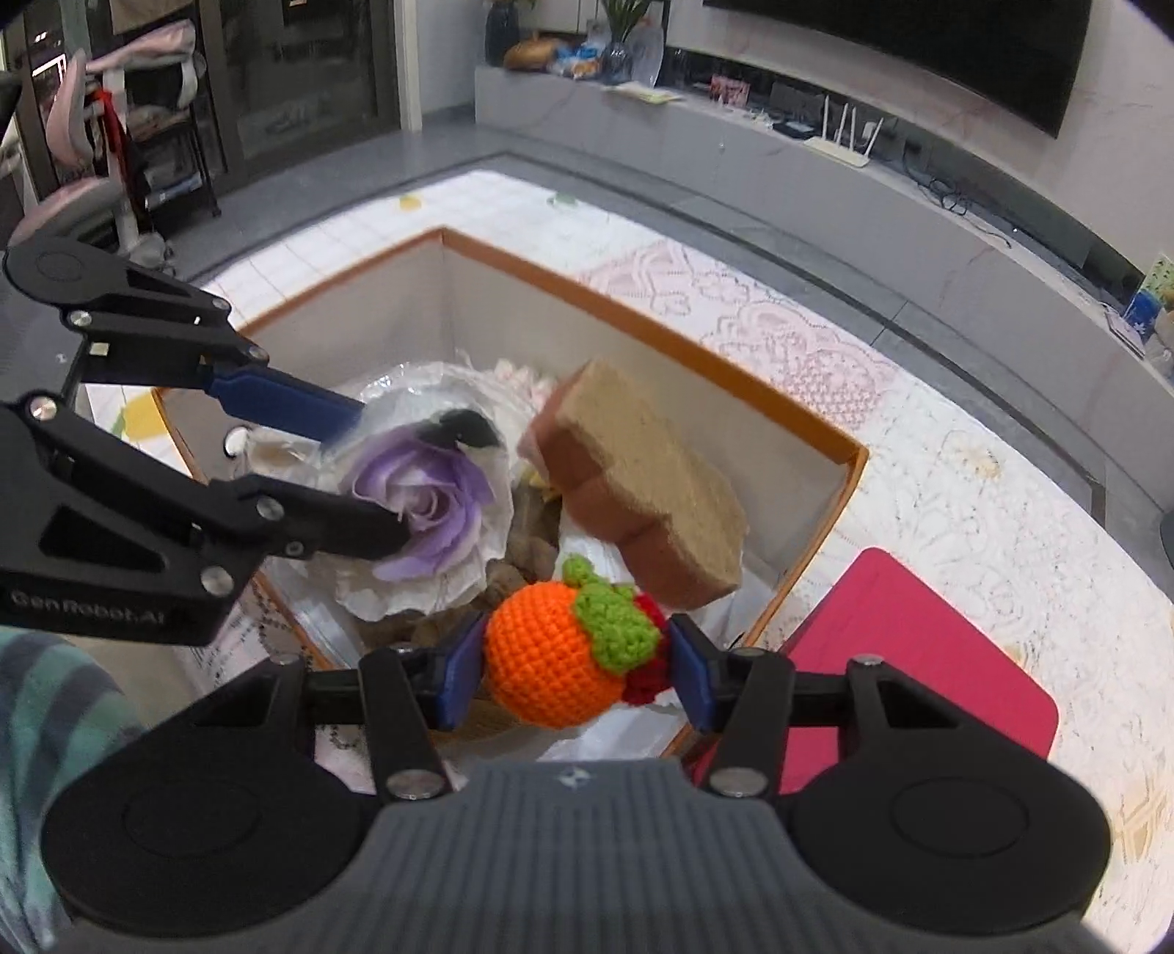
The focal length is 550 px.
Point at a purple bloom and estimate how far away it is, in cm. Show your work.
Position in the image: (438, 488)
Edge pixels: (397, 428), (446, 570)
Apparent span = √((446 − 397)² + (570 − 428)²) = 150 px
True span ≈ 4.9 cm
Distance = focal length × true span / apparent span = 550 × 4.9 / 150 = 18.0 cm
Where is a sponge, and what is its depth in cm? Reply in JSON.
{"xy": [617, 461], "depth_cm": 20.7}
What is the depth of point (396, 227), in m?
0.537
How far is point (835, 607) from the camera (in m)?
0.166
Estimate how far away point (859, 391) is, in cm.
42.0
